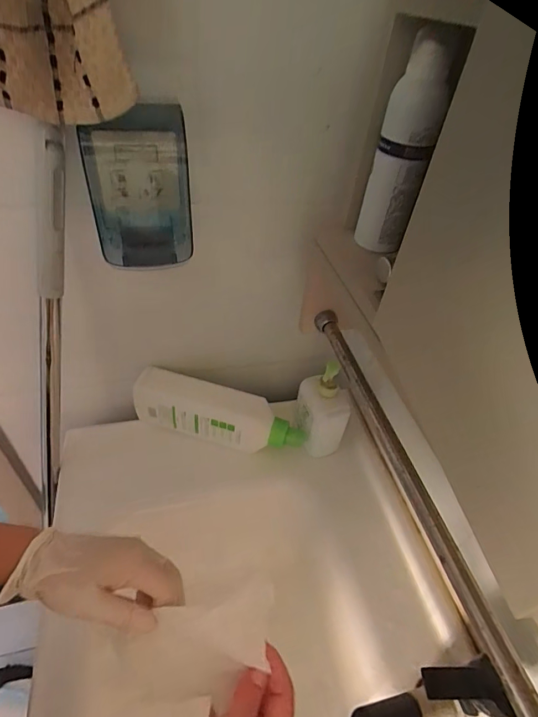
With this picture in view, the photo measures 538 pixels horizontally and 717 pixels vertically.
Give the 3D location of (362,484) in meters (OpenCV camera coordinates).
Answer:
(0.147, 0.197, 0.633)

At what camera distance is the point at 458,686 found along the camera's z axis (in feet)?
1.060

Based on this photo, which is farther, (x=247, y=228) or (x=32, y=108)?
(x=247, y=228)

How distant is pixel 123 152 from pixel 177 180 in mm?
60

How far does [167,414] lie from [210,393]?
0.093 m

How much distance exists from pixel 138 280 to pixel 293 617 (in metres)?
0.574

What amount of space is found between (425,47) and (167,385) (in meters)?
0.512

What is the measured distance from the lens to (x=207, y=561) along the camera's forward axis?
654 millimetres

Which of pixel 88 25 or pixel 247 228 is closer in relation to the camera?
pixel 88 25

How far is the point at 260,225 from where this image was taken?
23.76 inches

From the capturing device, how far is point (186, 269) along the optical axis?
65.2 centimetres

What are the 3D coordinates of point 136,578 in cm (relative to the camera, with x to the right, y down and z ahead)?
(-10.7, 17.8, 32.7)

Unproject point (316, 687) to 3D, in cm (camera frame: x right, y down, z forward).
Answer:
(6.6, 45.8, 56.3)

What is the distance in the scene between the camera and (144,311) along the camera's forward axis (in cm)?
68.6

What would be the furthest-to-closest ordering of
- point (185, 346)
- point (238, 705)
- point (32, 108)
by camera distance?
1. point (185, 346)
2. point (32, 108)
3. point (238, 705)

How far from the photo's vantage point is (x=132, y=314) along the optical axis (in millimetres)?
688

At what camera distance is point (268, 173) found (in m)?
0.532

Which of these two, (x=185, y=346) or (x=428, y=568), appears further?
(x=185, y=346)

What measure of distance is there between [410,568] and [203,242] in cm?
55.5

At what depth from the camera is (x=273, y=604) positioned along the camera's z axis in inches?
24.68

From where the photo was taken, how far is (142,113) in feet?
1.323

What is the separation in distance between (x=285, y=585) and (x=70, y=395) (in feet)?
1.514

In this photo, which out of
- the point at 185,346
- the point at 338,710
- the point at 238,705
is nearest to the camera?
the point at 238,705
